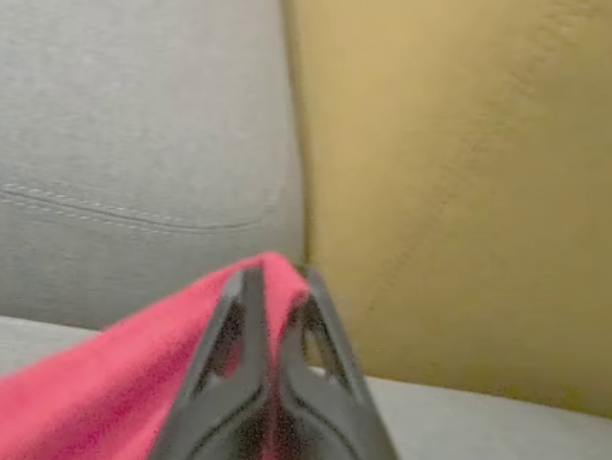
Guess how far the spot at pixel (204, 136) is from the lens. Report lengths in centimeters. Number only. 40.7
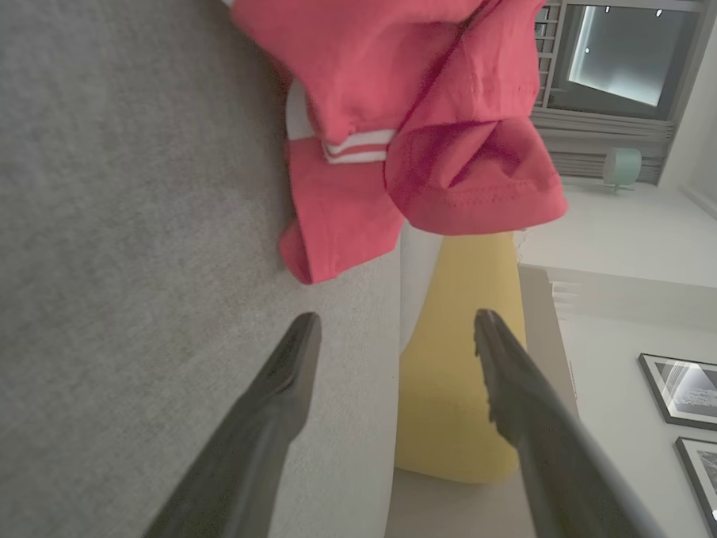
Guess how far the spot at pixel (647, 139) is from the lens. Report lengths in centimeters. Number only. 324.2
